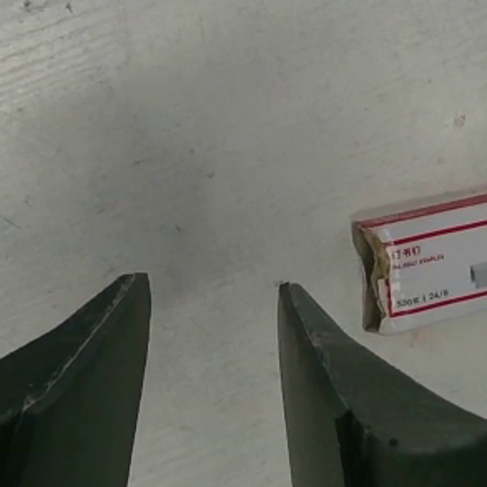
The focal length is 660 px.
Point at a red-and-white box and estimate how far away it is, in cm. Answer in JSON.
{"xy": [444, 255], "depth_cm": 21.7}
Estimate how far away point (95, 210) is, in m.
0.20
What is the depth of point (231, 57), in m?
0.20
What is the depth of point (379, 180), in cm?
22.0
